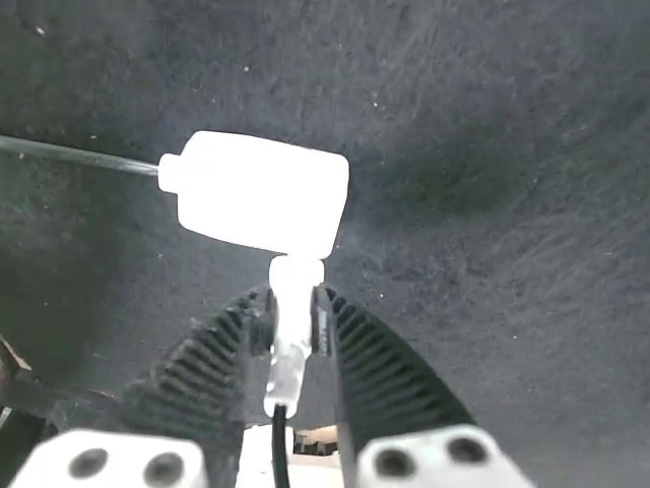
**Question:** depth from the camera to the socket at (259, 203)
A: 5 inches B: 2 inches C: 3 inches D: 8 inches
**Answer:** A: 5 inches

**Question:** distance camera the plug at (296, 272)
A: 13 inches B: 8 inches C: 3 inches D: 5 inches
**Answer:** D: 5 inches

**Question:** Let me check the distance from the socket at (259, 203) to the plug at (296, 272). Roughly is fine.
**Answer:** 1 inch

